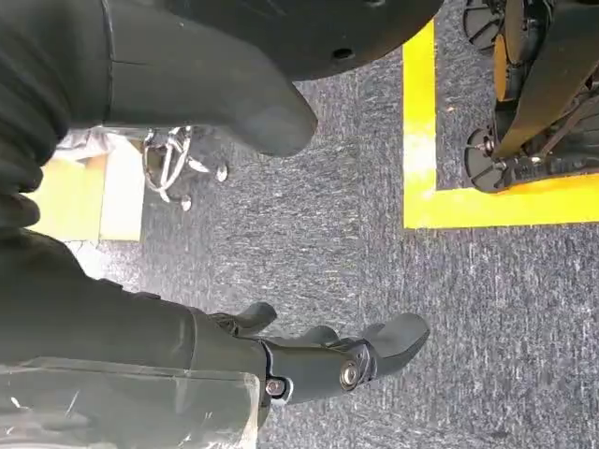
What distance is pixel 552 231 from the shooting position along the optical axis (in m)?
0.531

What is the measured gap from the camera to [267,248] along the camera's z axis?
0.959 meters

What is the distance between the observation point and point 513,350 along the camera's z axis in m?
0.558

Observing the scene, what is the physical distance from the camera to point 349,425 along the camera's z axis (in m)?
0.755

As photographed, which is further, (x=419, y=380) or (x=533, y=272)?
(x=419, y=380)

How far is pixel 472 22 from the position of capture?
617mm

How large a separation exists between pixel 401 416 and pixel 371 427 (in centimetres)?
7.4

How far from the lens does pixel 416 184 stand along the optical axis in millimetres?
686

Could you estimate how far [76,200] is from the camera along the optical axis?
54.63 inches

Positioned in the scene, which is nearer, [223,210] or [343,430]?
[343,430]

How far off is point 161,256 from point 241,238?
1.330ft

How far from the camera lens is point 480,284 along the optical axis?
59.6cm

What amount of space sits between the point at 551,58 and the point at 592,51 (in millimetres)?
24

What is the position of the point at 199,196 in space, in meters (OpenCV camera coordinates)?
(-0.281, -0.078, 1.166)

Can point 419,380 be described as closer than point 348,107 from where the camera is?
Yes

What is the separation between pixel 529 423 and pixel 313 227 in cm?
50.6

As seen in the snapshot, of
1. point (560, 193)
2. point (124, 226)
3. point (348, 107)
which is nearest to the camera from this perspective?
point (560, 193)

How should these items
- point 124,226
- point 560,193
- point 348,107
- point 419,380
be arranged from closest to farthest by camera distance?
point 560,193
point 419,380
point 348,107
point 124,226

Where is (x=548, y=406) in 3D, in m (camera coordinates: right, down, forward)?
(0.335, 0.245, 0.521)

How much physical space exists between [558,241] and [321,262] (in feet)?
1.428

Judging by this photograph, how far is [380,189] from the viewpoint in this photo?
29.11 inches

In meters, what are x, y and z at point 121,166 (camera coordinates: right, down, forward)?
(-0.582, -0.191, 1.352)

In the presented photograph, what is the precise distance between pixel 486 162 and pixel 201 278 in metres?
0.819
